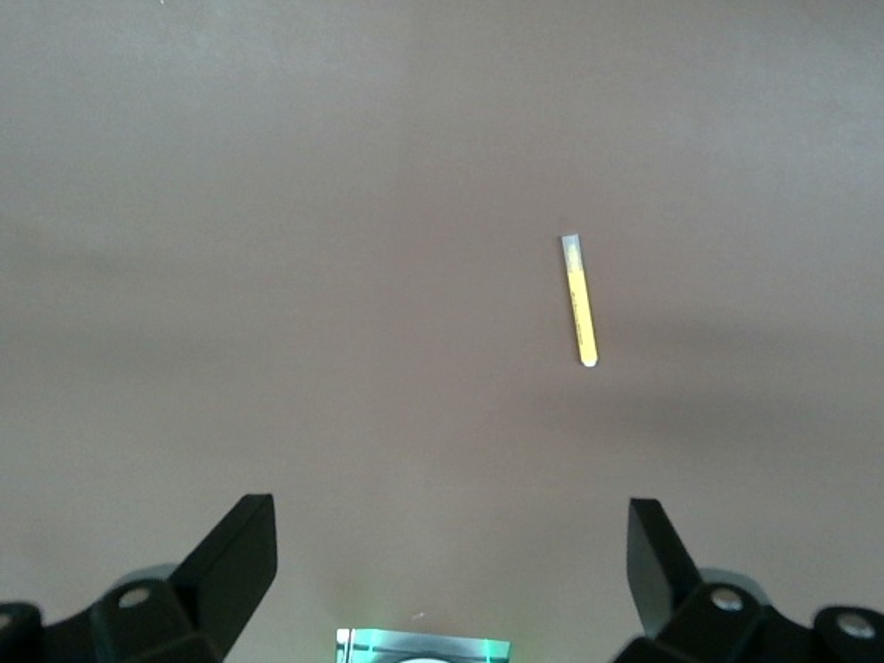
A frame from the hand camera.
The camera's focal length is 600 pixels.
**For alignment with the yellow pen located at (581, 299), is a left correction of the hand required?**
no

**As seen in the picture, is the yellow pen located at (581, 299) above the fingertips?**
yes

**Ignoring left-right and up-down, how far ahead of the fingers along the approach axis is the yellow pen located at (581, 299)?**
42.3 centimetres

